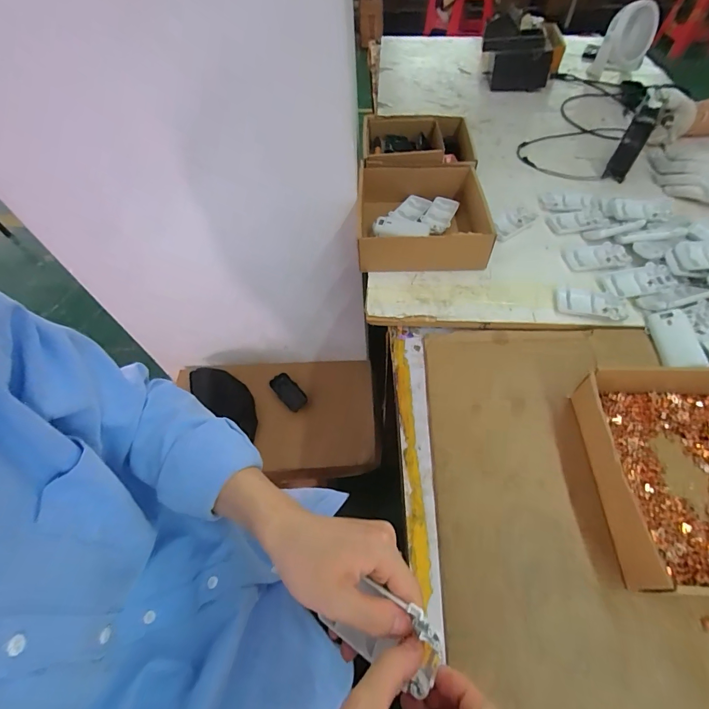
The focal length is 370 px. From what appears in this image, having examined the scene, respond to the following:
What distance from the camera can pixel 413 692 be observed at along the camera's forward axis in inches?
9.72

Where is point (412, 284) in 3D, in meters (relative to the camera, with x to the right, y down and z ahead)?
(0.091, -0.109, 0.554)

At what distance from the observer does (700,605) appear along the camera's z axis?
0.33m

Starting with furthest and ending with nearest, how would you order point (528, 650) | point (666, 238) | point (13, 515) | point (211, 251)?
point (211, 251)
point (666, 238)
point (528, 650)
point (13, 515)

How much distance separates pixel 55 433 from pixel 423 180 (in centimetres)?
59.4

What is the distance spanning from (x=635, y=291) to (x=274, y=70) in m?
0.57

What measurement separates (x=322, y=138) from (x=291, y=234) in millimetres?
188

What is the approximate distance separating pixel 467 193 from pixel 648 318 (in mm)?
332

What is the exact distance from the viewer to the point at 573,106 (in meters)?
0.83

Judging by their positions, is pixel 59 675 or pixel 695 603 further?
pixel 695 603

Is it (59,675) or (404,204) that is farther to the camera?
(404,204)

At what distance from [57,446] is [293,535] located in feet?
0.60

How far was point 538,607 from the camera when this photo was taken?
1.130 feet

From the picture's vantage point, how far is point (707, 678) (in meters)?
0.30

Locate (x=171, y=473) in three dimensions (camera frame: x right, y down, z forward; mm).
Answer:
(-171, 111, 361)

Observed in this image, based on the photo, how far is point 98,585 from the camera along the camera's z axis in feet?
1.00

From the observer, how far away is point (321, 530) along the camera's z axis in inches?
11.64

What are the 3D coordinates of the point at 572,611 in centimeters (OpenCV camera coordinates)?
(20.3, 23.6, 34.0)

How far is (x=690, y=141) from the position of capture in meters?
0.74

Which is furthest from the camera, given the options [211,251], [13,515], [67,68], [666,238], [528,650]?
[211,251]

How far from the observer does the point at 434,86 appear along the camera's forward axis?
88.0cm

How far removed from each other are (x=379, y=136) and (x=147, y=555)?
0.74 meters

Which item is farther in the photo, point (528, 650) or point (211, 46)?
point (211, 46)
